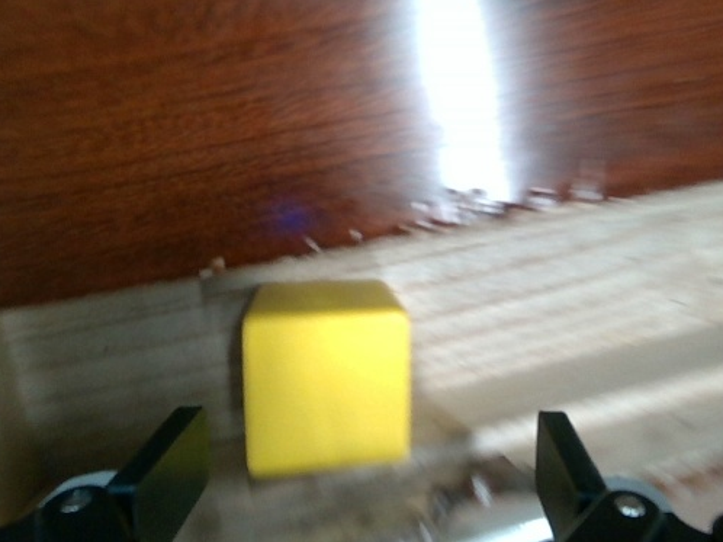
[INFO] the yellow block located at (325, 342) height off gripper centerline, wrist view: 2.3 centimeters up
[INFO] camera range to the yellow block located at (325, 342): 16.6 centimeters
[INFO] the yellow block located at (325, 342) left or right of hand: left
